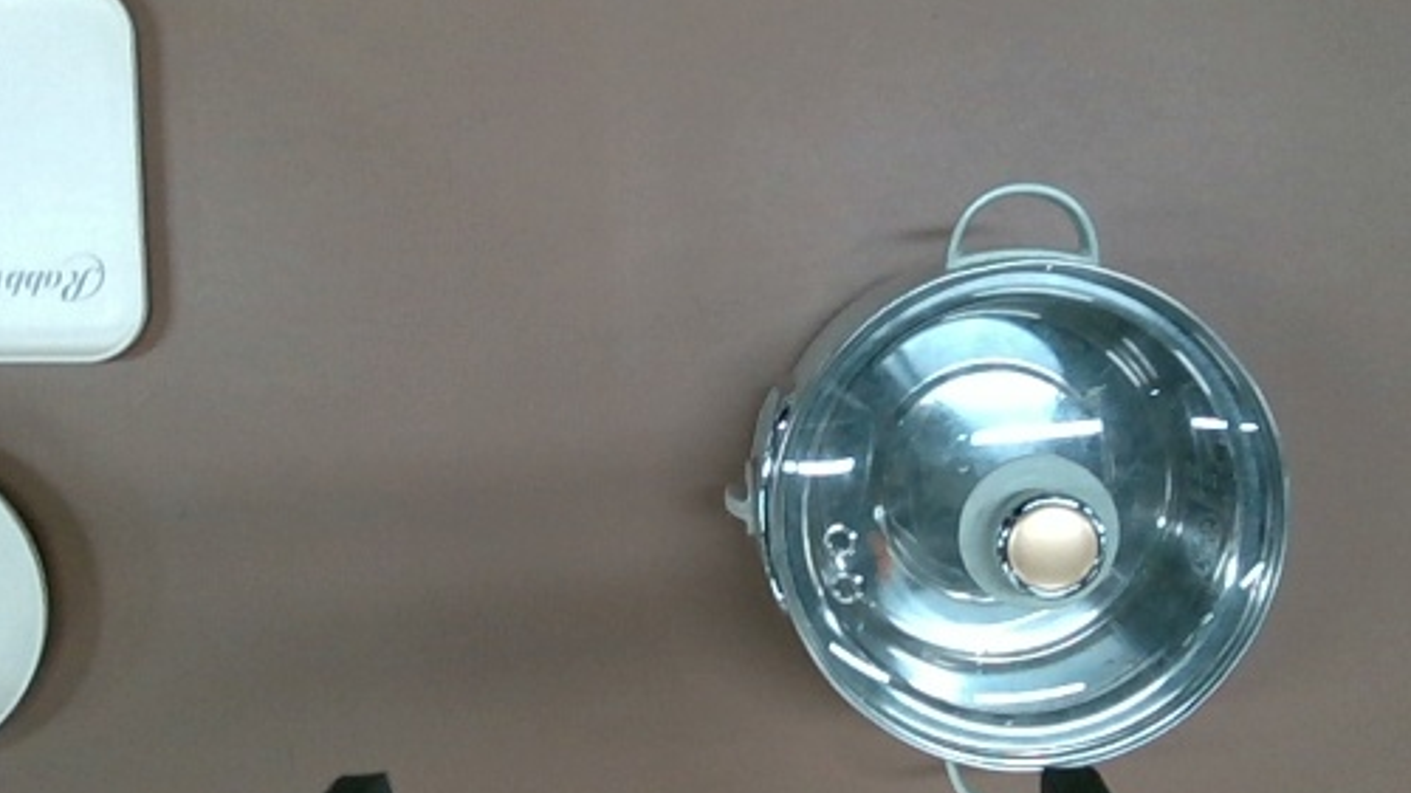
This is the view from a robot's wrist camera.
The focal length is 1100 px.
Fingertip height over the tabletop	19 inches.
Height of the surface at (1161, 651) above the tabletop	4 inches.
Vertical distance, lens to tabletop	25 inches.
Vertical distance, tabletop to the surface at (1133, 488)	2 inches.
